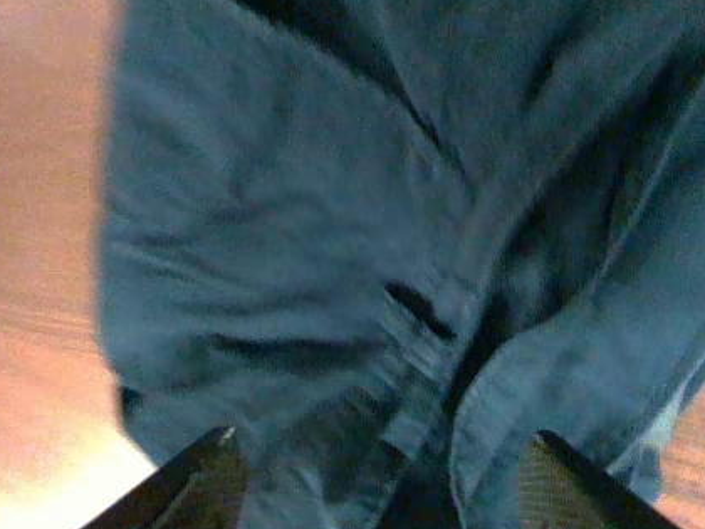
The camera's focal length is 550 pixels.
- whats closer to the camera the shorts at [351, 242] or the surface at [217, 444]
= surface at [217, 444]
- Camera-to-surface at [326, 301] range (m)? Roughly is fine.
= 0.25
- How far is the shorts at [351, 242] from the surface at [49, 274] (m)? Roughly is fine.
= 0.36
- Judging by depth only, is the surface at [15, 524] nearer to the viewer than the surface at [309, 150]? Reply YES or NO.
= NO
